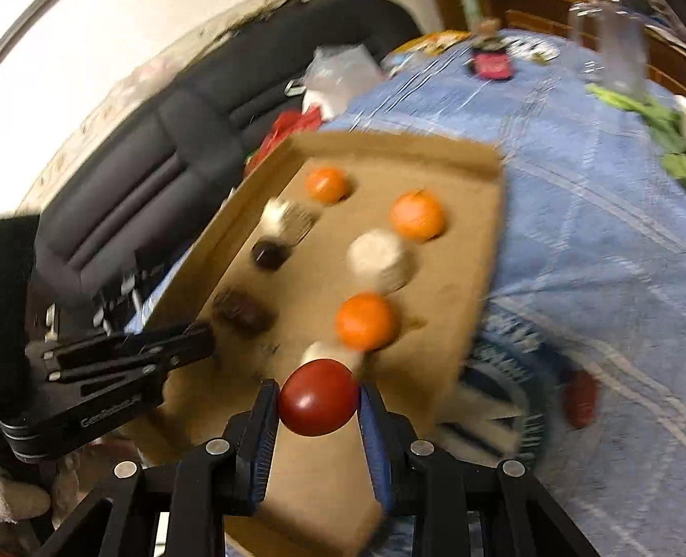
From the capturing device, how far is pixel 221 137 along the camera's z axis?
0.895 m

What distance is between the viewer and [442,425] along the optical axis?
0.492 ft

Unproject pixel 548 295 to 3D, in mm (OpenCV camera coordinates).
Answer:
(133, 7, 168)

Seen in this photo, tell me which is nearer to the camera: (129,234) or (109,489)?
(109,489)

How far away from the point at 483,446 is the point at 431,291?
0.331 ft

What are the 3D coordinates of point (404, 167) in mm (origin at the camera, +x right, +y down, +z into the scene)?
(56, -99, 261)

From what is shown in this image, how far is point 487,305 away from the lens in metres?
0.180

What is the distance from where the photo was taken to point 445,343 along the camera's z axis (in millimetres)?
175

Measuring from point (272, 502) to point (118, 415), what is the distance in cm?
10.7

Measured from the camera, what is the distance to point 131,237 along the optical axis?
885 millimetres

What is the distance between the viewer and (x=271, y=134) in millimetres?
654

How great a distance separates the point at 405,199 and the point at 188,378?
20.8 cm

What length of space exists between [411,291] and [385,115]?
22.8 centimetres

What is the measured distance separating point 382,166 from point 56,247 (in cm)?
122.5

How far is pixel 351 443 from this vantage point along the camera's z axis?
0.511 feet

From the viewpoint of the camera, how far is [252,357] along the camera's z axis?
0.663 feet

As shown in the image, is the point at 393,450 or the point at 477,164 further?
the point at 477,164

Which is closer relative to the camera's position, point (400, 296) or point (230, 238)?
point (400, 296)

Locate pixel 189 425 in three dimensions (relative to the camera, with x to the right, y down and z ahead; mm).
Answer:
(-111, 106, 187)

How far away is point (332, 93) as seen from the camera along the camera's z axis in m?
0.664

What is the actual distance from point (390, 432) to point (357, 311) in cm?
9.4

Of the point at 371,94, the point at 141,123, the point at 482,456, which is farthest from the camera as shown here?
the point at 141,123

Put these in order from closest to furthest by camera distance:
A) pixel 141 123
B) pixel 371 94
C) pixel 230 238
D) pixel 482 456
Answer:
pixel 482 456 → pixel 230 238 → pixel 371 94 → pixel 141 123
